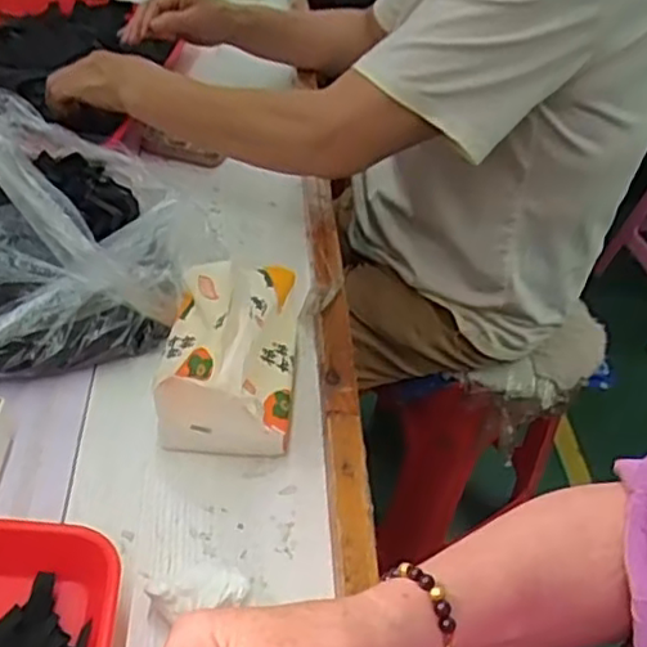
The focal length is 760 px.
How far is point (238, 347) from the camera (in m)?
0.517
